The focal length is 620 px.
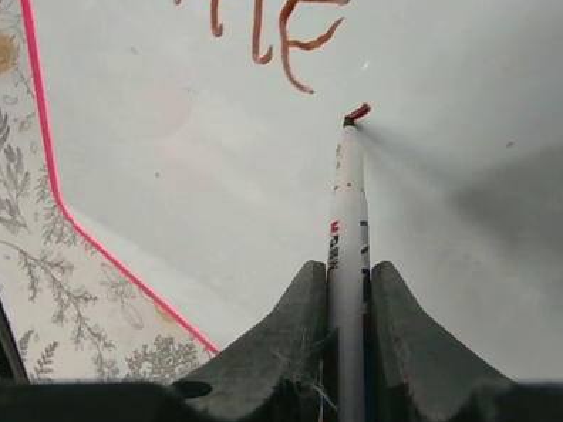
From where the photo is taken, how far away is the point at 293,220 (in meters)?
0.238

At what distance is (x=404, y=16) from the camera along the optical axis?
153 millimetres

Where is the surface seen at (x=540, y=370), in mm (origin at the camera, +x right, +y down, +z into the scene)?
(87, 54, 198)

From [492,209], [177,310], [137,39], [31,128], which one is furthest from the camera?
[31,128]

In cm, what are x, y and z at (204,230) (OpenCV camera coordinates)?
(-3.5, 0.9, 29.1)

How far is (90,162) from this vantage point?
1.080 ft

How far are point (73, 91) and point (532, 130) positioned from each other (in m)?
0.218

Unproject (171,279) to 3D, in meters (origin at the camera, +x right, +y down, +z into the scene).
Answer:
(-0.059, 0.037, 0.347)

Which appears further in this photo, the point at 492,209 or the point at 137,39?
the point at 137,39

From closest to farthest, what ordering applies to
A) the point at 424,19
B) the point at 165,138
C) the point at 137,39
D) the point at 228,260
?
the point at 424,19 → the point at 137,39 → the point at 165,138 → the point at 228,260

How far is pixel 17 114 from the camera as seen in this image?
0.439m

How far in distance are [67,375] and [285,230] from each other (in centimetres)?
24.0

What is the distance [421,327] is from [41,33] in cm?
24.2

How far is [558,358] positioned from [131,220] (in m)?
0.229

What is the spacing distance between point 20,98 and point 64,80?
0.541ft

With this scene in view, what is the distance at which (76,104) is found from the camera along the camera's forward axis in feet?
0.984

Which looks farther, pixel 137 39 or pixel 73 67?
pixel 73 67

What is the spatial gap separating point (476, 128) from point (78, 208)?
0.905 feet

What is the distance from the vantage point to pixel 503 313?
193mm

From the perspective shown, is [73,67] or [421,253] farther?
[73,67]

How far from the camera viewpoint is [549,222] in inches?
6.39

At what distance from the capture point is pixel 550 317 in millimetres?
182

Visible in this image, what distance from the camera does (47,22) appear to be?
27.2 centimetres
